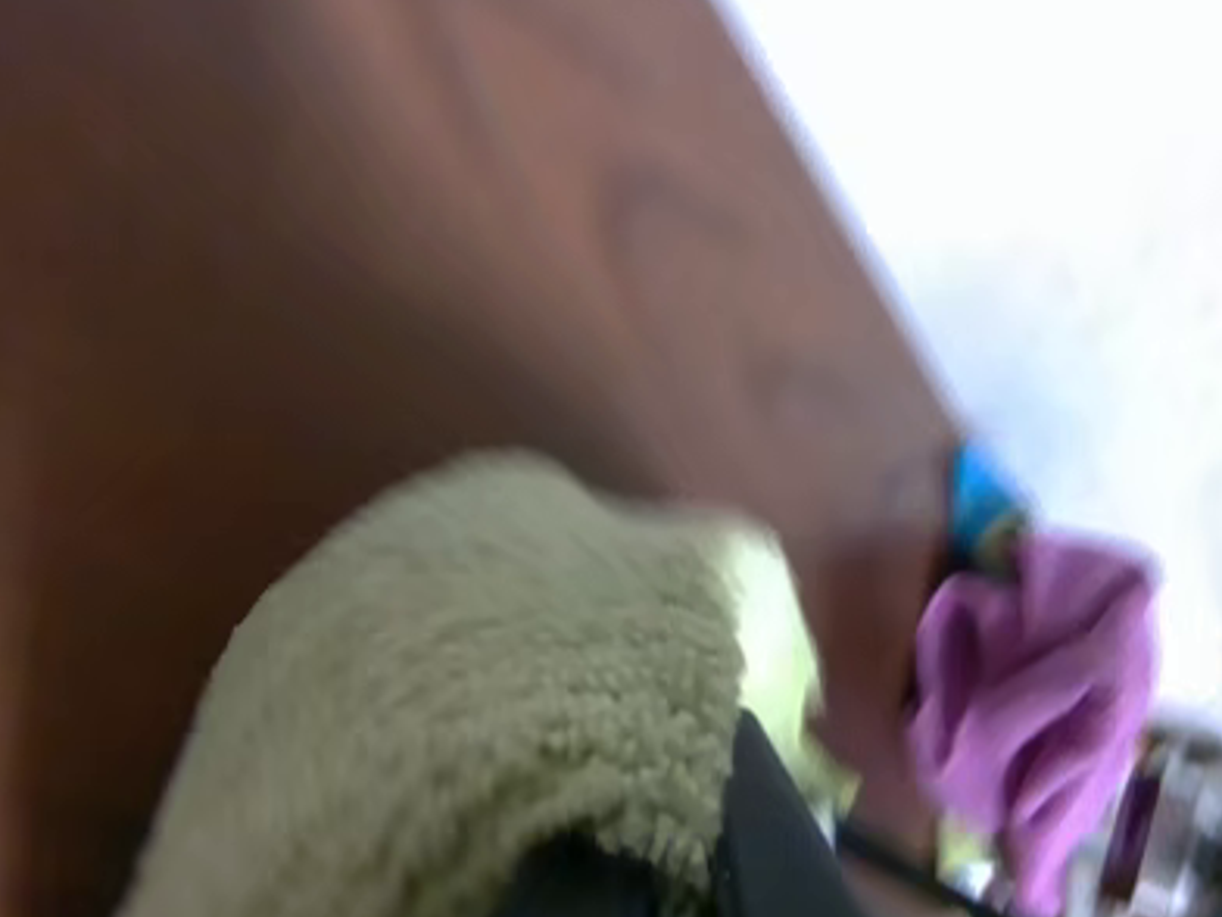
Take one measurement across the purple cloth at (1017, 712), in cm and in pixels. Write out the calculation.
True span: about 16.1 cm
Edges: (978, 831), (1076, 539)
Apparent span = sqrt((1076 - 978)^2 + (831 - 539)^2) = 308 px
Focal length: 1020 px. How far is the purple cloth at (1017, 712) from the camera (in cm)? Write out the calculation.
Distance = focal length * true span / apparent span = 1020 * 16.1 / 308 = 53.3 cm
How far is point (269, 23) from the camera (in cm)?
19.2
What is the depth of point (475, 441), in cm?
23.9
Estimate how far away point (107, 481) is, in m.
0.164
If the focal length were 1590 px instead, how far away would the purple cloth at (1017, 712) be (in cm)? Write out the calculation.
Distance = focal length * true span / apparent span = 1590 * 16.1 / 308 = 83.1 cm
